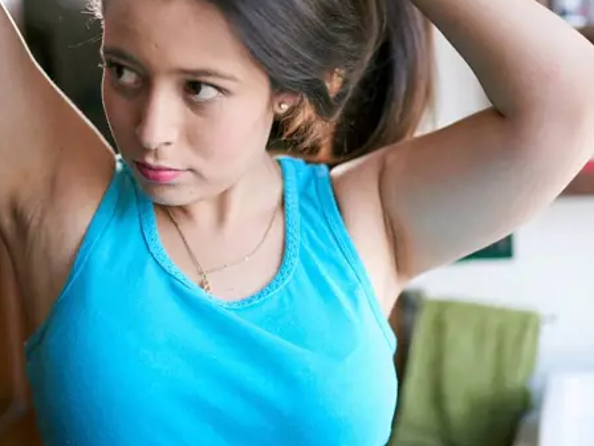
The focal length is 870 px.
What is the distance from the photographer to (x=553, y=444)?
4.11ft

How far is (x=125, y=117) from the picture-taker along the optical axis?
2.11 feet

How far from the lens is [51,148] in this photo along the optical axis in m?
0.72

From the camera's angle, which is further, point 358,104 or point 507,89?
point 358,104

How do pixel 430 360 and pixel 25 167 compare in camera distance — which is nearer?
pixel 25 167

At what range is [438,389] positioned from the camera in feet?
5.10

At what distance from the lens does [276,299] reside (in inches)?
27.1

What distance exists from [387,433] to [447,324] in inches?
33.6

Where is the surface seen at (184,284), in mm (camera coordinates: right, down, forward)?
(-88, 48, 684)

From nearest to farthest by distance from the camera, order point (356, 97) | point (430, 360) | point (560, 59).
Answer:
point (560, 59), point (356, 97), point (430, 360)

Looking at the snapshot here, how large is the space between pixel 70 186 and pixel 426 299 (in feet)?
3.33

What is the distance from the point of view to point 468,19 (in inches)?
25.4

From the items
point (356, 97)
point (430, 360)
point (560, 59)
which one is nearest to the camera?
point (560, 59)

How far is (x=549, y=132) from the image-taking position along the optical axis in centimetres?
65

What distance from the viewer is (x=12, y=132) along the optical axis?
0.71m

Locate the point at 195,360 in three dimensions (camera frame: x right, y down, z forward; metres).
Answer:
(-0.08, 0.10, 0.66)

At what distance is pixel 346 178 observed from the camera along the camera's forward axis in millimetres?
758

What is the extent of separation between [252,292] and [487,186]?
20cm

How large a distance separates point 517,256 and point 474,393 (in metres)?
0.27

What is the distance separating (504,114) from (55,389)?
404 mm

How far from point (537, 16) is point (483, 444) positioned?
1.06 m

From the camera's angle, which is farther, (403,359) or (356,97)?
(403,359)

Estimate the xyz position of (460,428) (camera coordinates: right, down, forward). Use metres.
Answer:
(0.29, 0.36, 1.53)
